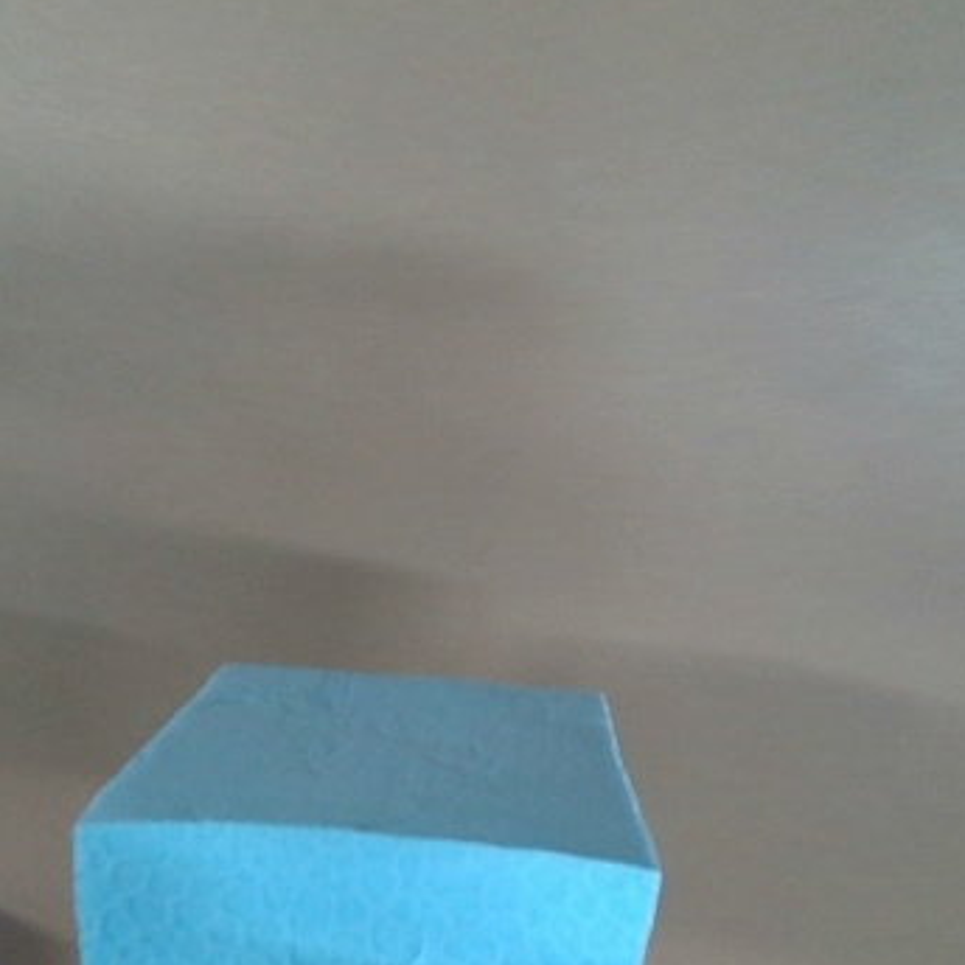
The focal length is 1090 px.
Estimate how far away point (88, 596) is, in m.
0.249
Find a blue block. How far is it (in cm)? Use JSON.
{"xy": [366, 893], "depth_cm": 10.6}
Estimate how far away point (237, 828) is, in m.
0.106
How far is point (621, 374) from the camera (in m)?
0.226
